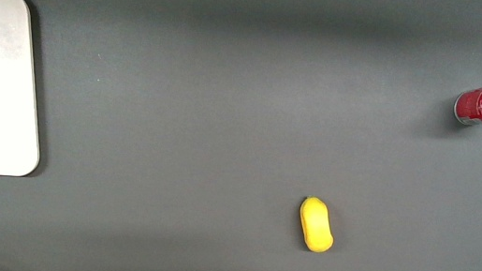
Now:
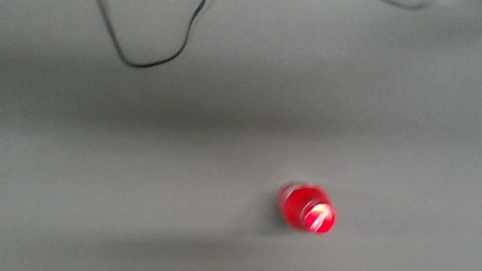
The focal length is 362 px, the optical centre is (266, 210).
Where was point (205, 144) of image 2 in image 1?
[398, 53]
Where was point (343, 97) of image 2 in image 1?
out of view
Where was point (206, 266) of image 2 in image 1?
[386, 164]
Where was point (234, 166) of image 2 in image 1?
[421, 74]
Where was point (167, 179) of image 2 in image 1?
[362, 83]
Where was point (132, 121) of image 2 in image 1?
[336, 27]
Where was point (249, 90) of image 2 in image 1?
[443, 4]
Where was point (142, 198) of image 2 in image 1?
[338, 99]
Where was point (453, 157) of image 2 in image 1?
out of view
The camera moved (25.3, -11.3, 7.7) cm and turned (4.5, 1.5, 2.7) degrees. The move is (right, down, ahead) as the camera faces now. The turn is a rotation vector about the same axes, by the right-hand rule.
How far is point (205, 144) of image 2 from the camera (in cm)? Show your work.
Match in image 1: (398, 53)
Lens distortion: small
Without the rotation = (398, 53) rotated by (-4.5, -1.5, -2.7) degrees = (377, 81)
Parallax in x = 377 − 205 = 172 px
Pixels from centre = 377 − 266 = 111 px
Depth = (focal length × move right − pixels from centre × move ahead) / parallax = (362 × 25.3 − 111 × 7.7) / 172 = (9158.6 − 854.7) / 172 = 8303.9 / 172 = 48.3 cm
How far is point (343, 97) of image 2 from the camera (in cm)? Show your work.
Match in image 1: out of view, so can't triangulate
Estimated depth ≈ 47.9 cm
